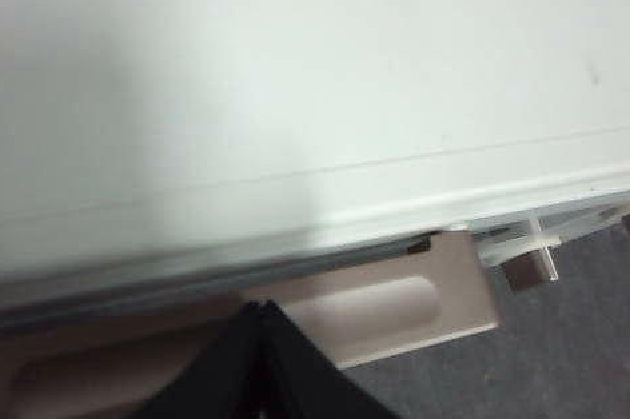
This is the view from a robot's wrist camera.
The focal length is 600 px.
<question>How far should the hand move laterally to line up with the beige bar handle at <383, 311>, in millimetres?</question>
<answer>Right: 29 millimetres</answer>
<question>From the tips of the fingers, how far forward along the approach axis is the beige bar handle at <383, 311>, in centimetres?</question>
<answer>2.1 centimetres</answer>
